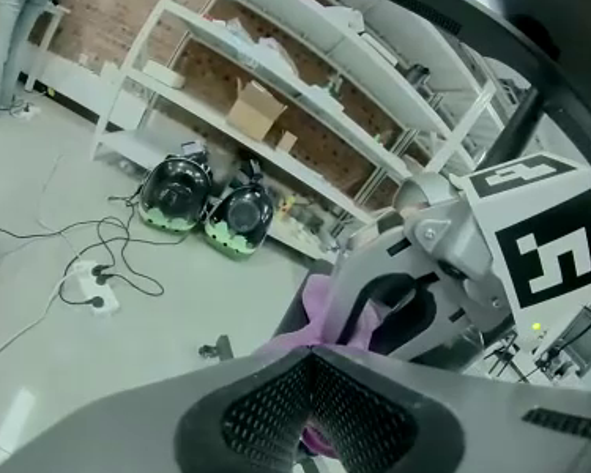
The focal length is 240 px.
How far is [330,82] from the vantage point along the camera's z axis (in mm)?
1570

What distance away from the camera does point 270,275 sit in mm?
1479

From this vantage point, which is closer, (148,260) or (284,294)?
(148,260)

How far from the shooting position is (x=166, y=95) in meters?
1.136

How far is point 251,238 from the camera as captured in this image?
1.311 m

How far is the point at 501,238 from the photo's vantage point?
89 millimetres

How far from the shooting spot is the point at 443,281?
133mm

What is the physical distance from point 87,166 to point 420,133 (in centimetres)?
259.5

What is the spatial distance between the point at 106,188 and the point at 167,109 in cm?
97.9

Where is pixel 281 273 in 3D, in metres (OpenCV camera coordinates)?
(-0.095, 0.248, 1.577)

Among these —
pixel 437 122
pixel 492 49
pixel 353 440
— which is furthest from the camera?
pixel 437 122

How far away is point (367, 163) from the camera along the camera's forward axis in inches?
84.79

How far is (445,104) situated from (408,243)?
2.551 meters

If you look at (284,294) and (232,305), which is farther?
(284,294)

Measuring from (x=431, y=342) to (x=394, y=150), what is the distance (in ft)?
7.474

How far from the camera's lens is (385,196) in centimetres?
230.8

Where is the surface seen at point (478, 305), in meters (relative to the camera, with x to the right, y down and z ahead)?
(0.119, 0.046, 0.129)

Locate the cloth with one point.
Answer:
[323, 308]
